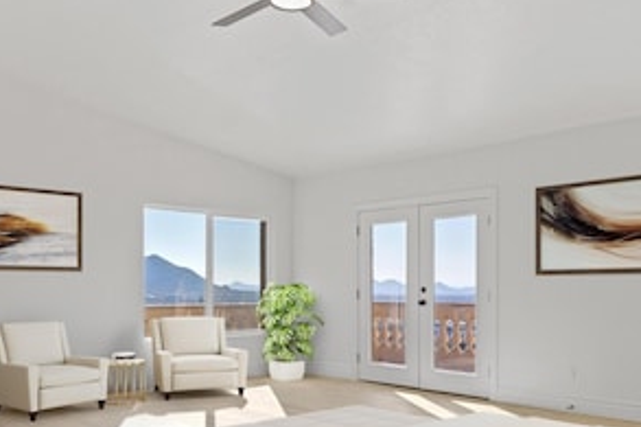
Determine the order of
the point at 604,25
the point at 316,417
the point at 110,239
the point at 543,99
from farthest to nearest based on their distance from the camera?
the point at 110,239
the point at 543,99
the point at 604,25
the point at 316,417

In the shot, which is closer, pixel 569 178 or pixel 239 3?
pixel 239 3

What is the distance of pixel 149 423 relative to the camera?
5124mm

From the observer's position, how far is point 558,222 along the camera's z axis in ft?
19.4

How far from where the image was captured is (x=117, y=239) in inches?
273

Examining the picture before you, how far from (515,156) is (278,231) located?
3.11 meters

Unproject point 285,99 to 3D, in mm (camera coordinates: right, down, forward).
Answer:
(-304, -956, 6025)

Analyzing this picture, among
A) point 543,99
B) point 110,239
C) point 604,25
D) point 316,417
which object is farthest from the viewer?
point 110,239

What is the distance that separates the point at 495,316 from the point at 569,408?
1048mm

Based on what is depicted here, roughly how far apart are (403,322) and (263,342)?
71.5 inches

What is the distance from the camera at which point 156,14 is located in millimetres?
4854

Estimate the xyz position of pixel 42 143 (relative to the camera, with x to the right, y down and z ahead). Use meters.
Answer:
(-2.60, -0.64, 6.49)

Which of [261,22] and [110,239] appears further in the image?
[110,239]

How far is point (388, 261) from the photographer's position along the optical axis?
7.35 meters

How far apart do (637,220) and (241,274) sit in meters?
4.33

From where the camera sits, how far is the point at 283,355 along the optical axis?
755cm

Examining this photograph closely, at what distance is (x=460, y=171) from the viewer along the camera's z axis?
6709 millimetres

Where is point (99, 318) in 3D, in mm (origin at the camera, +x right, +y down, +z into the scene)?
(-2191, 1050, 6724)

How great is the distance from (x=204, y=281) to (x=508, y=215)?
3360 millimetres

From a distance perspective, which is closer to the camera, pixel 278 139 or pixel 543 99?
pixel 543 99

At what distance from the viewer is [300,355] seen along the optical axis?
312 inches

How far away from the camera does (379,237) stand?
7469 millimetres

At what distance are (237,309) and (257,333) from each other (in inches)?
14.8
